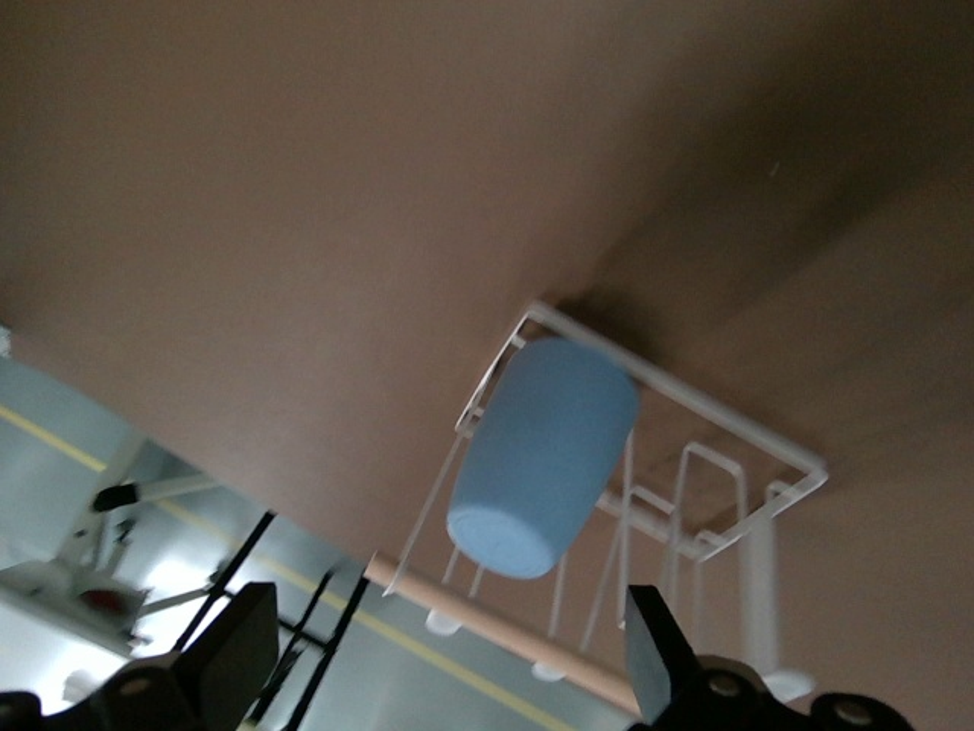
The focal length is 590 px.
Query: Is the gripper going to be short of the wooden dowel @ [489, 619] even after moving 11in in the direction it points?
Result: No.
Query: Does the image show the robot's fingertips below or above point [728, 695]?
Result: Above.
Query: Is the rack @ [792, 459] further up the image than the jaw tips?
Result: Yes.
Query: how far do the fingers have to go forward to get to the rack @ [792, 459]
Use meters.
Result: 0.215m.
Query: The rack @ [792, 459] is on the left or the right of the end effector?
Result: Right.
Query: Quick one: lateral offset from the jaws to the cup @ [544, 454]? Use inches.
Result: 1.3in to the right.
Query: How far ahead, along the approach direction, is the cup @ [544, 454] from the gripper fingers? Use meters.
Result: 0.103m.
